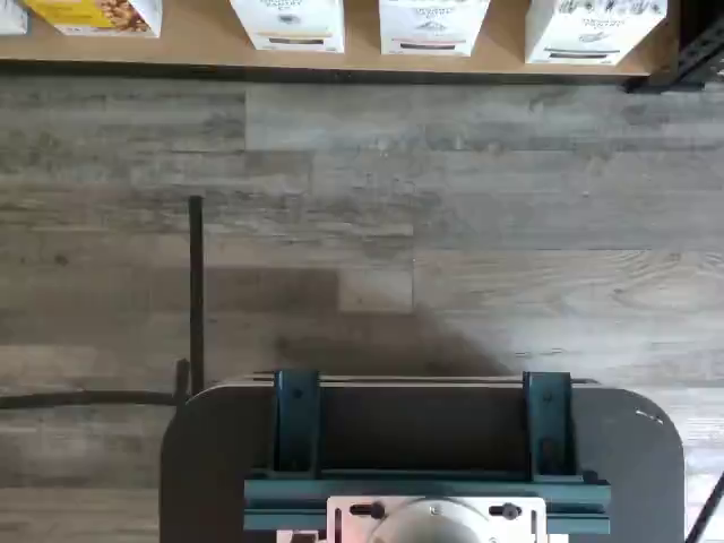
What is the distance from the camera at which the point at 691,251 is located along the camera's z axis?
0.987 m

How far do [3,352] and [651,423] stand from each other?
2.906 ft

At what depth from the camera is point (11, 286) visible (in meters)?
1.012

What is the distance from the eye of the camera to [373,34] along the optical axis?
924 millimetres

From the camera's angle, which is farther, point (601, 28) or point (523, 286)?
point (523, 286)

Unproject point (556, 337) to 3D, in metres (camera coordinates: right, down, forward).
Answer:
(0.266, 0.078, 0.988)

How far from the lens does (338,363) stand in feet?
3.267

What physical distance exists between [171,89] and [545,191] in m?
0.564

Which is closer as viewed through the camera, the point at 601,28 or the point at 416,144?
the point at 601,28

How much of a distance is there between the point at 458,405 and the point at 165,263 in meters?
0.550

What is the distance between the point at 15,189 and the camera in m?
1.009

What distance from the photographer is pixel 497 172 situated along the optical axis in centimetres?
99.0

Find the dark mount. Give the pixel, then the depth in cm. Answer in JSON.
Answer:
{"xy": [423, 451], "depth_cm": 63.9}

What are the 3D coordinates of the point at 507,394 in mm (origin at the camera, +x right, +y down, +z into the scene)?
(128, 104, 644)

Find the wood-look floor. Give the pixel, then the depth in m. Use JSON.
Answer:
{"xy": [453, 226], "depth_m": 0.991}

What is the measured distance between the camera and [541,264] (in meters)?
0.988

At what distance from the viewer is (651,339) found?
3.241 ft

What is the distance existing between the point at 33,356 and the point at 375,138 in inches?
23.47

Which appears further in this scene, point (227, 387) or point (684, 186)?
point (684, 186)
